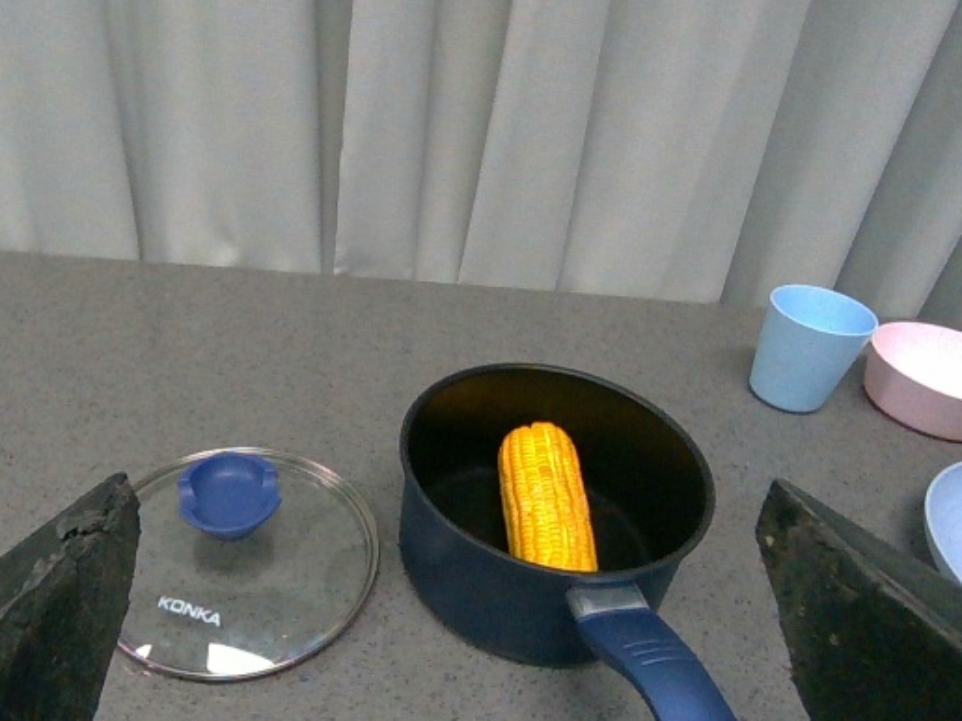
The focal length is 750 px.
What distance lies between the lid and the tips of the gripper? 33.8 centimetres
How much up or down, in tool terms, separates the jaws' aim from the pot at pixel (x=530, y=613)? 21.5 centimetres down
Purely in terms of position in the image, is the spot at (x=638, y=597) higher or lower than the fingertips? lower
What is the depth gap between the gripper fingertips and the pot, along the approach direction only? 17.1 centimetres
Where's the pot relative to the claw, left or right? right
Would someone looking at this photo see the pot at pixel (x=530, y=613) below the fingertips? yes
